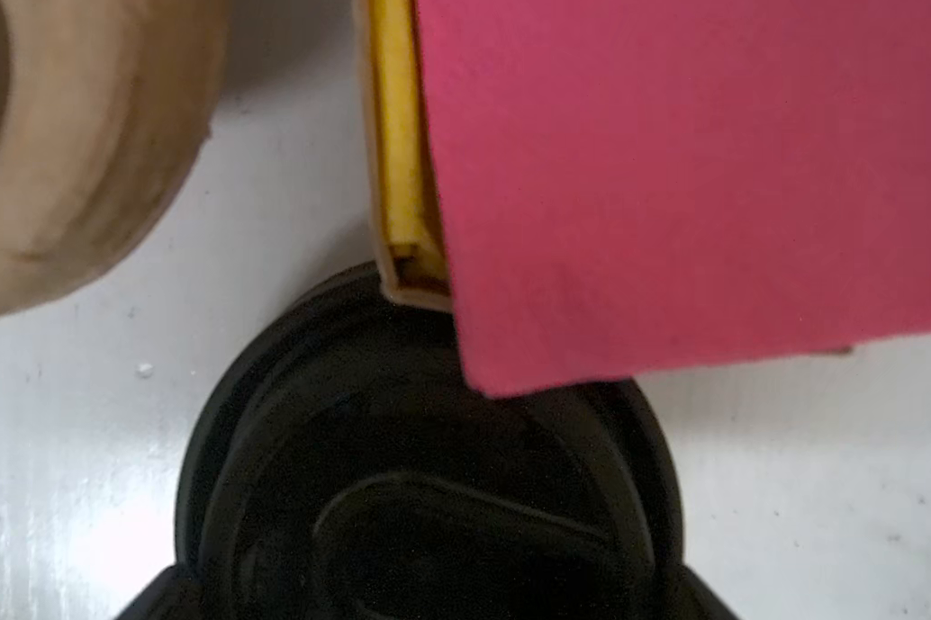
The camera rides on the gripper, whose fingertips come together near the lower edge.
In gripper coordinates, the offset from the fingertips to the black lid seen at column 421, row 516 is 0.00m to the right, 0.01m up and 0.01m forward.
